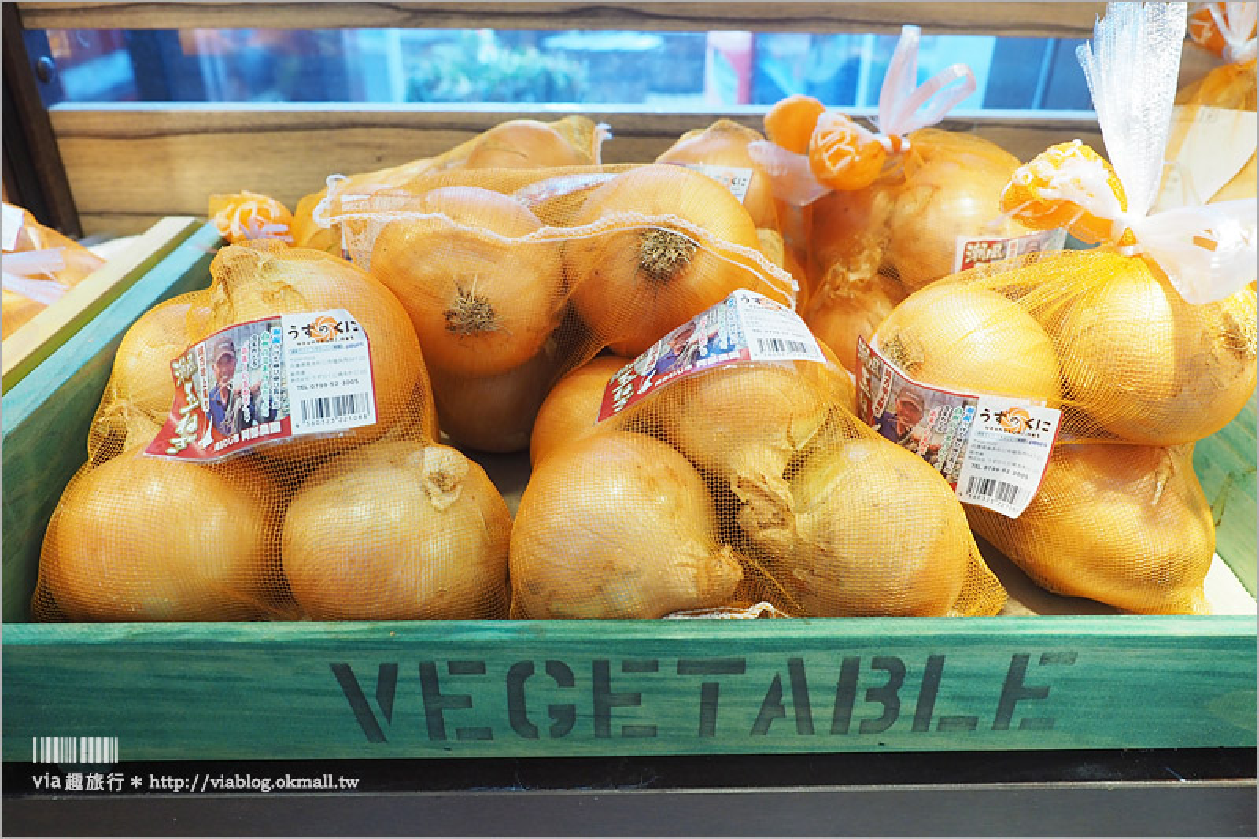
Tell me how far into the scene the spot at (55,466) sits, measured from the camera. Answer: around 467 millimeters
What distance is the onion at (1115,529) from the camera at? Answer: around 449 millimeters
How far are the onion at (1115,529) and the mesh bag of onions at (737,488) from each other? Answer: around 156 millimeters
The mesh bag of onions at (737,488): less than 200 millimeters from camera? (Y/N) Answer: N
What depth does the camera see the spot at (304,693) at? Answer: around 393 millimeters
please estimate depth for the spot at (274,680) Answer: around 389 millimeters
